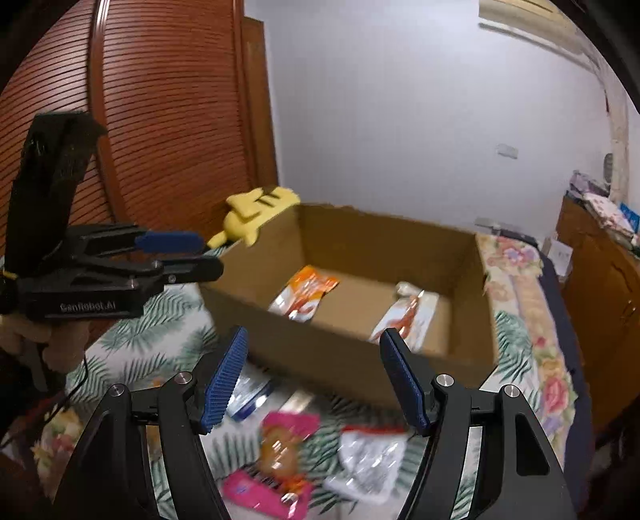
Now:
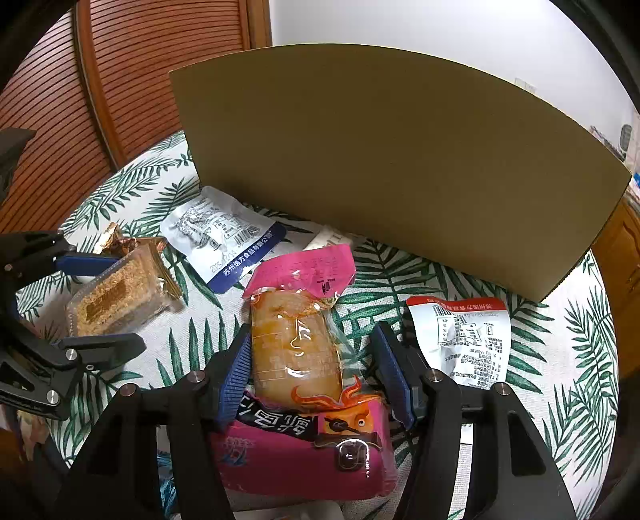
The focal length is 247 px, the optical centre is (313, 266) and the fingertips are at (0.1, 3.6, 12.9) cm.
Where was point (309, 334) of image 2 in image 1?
[284, 448]
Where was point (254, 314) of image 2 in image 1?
[263, 438]
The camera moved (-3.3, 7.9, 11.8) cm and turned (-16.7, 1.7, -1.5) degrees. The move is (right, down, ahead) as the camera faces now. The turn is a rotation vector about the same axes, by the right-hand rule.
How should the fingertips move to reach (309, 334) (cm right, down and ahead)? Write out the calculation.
Same point in image 1: (284, 448)
Lens distortion: too large to triangulate
Estimated depth ≈ 10.0 cm
Right of the camera ≈ -0.2 cm
Down from the camera ≈ 2.9 cm
Offset = (right, down, depth) - fingertips = (-0.2, 2.9, 10.0) - (0.1, 3.6, 12.9) = (-0.3, -0.7, -2.9) cm
Between the fingers? maybe
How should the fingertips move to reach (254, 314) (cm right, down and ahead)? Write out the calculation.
Same point in image 1: (263, 438)
Lens distortion: too large to triangulate
Estimated depth ≈ 11.2 cm
Right of the camera ≈ -2.8 cm
Down from the camera ≈ 2.3 cm
Offset = (right, down, depth) - fingertips = (-2.8, 2.3, 11.2) - (0.1, 3.6, 12.9) = (-2.9, -1.3, -1.7) cm
Between the fingers? maybe
